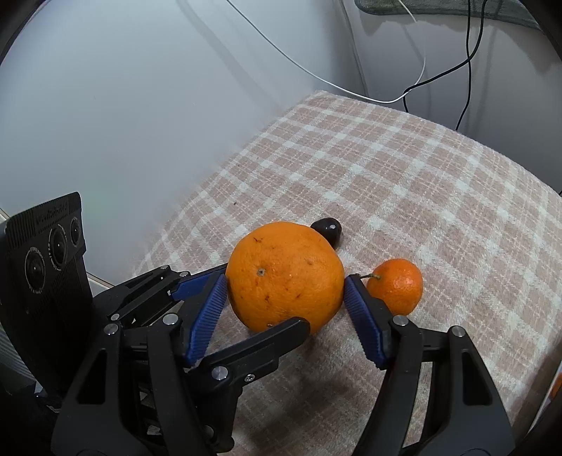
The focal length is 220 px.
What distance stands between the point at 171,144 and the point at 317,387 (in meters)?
0.292

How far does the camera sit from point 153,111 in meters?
0.199

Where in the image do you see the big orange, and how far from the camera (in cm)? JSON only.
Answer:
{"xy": [285, 277], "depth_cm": 10.3}

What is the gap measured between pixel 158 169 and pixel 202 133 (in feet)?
0.246

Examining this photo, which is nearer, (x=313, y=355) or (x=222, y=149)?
(x=313, y=355)

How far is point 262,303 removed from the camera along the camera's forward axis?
0.344ft

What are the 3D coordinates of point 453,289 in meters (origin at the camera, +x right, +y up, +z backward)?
(0.118, -0.047, -0.109)

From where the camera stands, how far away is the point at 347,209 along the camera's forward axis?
0.585ft

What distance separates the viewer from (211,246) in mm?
213

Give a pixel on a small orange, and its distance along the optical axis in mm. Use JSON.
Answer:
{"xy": [397, 286], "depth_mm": 104}

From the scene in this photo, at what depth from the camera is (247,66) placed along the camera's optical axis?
23.9 centimetres

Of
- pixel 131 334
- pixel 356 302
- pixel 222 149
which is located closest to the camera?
pixel 131 334

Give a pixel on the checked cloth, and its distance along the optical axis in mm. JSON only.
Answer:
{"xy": [404, 196], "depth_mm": 161}

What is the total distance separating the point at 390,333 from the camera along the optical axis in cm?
6.6

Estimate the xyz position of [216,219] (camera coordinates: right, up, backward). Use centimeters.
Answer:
(-7.4, 0.3, -23.3)

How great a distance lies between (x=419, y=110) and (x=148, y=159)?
0.475 m

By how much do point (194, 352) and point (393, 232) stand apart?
152 mm

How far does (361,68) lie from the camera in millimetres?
352

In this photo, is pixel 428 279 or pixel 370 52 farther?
pixel 370 52

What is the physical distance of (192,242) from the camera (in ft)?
0.753
